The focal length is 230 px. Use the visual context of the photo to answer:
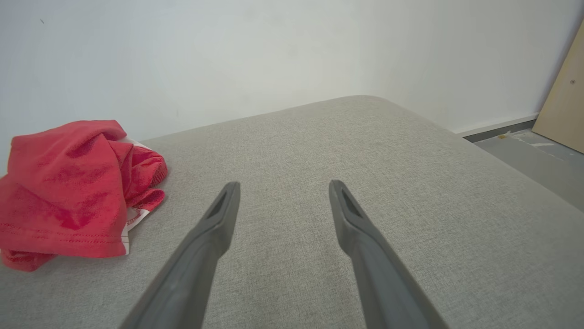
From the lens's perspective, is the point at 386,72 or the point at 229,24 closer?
the point at 229,24

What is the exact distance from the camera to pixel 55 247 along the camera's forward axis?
0.167 meters

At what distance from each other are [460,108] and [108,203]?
948mm

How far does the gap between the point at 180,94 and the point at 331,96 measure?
0.401 m

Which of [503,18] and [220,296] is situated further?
[503,18]

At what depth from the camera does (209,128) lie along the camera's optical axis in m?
0.423

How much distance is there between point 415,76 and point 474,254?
638 millimetres

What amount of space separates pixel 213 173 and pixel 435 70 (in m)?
0.713

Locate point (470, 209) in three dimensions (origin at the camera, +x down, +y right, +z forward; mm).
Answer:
(27, 165, 204)

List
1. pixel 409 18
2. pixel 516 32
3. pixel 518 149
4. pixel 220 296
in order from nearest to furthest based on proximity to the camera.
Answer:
pixel 220 296
pixel 409 18
pixel 516 32
pixel 518 149

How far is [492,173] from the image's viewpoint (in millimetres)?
242

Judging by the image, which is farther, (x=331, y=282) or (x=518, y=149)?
(x=518, y=149)

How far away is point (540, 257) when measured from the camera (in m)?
0.165

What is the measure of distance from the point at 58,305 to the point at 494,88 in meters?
1.107

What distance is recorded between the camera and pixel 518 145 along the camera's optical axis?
783 mm

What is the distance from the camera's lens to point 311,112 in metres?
0.425

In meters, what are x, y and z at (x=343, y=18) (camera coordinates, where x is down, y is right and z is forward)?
(-0.395, 0.122, 0.535)

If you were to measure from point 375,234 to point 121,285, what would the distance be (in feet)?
0.683

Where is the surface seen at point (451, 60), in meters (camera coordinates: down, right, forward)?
(-0.356, 0.463, 0.638)

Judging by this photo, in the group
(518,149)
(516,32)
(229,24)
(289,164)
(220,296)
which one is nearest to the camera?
(220,296)

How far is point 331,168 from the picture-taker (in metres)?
0.266

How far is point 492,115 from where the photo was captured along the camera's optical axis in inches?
30.71

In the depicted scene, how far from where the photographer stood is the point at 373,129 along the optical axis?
0.337 m
